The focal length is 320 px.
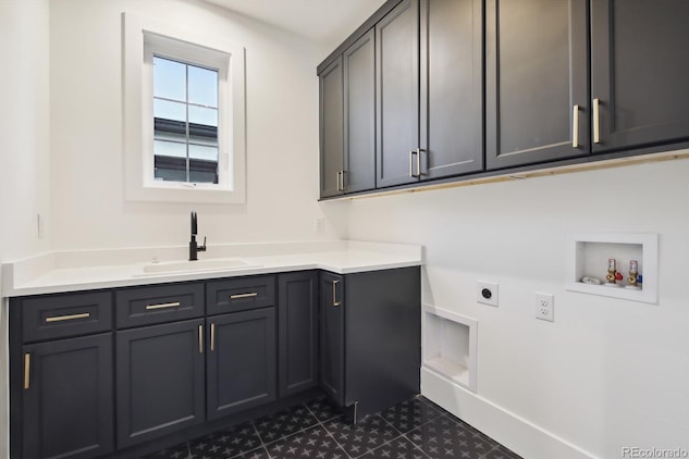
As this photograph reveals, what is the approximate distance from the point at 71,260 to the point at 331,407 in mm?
1738

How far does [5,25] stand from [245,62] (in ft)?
4.30

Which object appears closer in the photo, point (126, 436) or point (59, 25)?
point (126, 436)

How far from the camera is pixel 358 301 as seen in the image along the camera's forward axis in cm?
184

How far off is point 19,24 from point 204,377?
71.5 inches

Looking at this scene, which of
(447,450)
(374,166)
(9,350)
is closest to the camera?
(9,350)

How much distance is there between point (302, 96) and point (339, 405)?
2257mm

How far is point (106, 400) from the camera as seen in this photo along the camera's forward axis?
4.68 feet

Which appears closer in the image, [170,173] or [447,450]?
[447,450]

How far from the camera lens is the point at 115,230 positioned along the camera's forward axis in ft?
6.27

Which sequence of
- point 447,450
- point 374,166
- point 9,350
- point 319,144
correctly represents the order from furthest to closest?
point 319,144 → point 374,166 → point 447,450 → point 9,350

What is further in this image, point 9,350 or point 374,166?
point 374,166

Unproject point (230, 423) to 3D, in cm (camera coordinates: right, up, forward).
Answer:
(-64, -108, 177)

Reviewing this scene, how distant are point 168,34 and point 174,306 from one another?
1732 mm

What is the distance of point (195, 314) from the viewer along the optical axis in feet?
5.31

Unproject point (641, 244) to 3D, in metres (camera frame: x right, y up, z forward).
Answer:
(1.11, -0.05, 1.18)

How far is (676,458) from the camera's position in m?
1.13

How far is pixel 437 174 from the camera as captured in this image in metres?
1.59

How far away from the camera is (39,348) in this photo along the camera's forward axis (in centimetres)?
131

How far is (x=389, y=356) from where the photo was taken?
1.96 m

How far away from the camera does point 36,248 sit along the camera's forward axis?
5.08 ft

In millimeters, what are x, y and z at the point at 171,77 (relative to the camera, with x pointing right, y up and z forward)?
(-1191, 1046, 2183)

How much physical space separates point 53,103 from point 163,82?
631 millimetres
